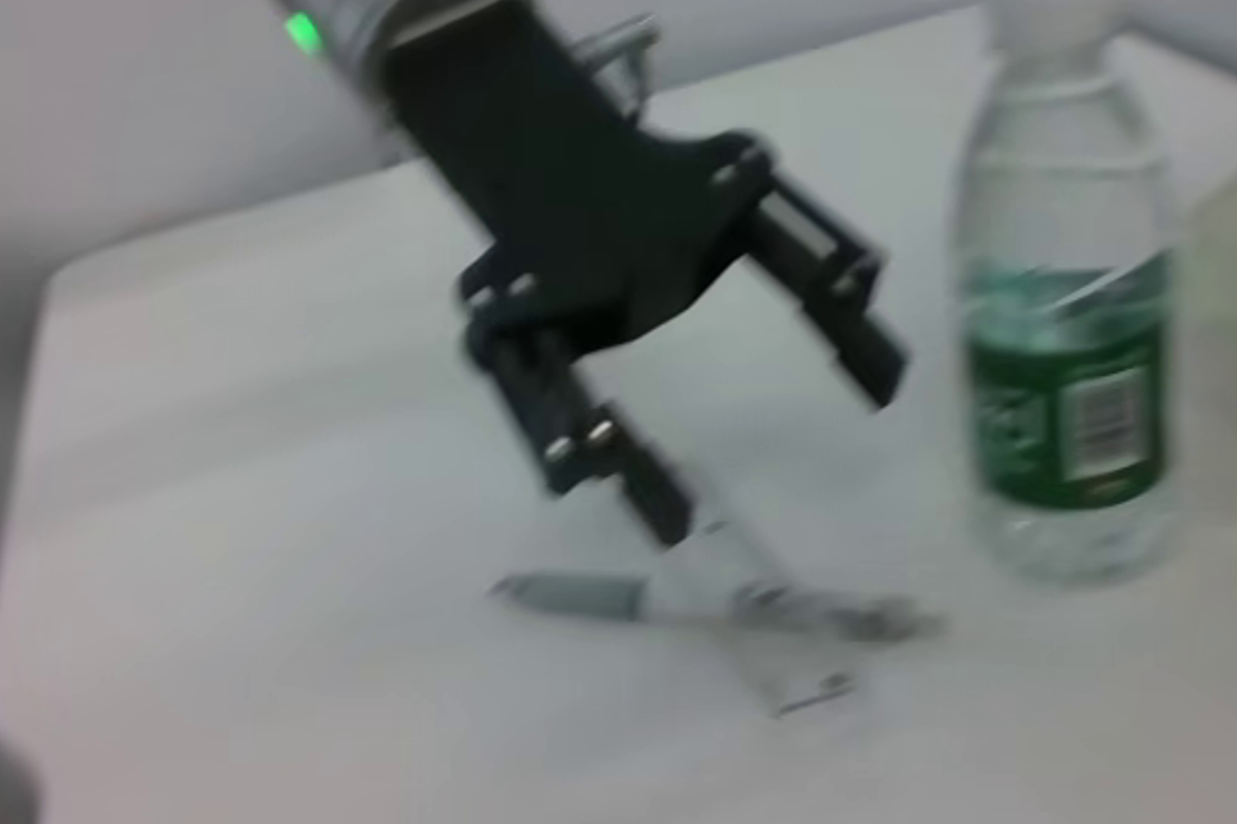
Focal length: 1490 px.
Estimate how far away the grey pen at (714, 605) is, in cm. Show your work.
Physical size ≈ 14.7 cm
Edge pixels: (498, 587), (944, 625)
Size in pixels = sqrt((944 - 498)^2 + (625 - 587)^2) = 448 px
Depth = focal length * physical size / size in pixels = 1490 * 14.7 / 448 = 48.9 cm
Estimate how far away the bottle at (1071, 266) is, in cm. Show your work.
Physical size ≈ 5.7 cm
Edge pixels: (957, 266), (1171, 266)
Size in pixels = 1171 - 957 = 214 px
Depth = focal length * physical size / size in pixels = 1490 * 5.7 / 214 = 39.7 cm
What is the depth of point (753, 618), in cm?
45.5
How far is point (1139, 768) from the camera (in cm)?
38.0
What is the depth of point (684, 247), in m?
0.390
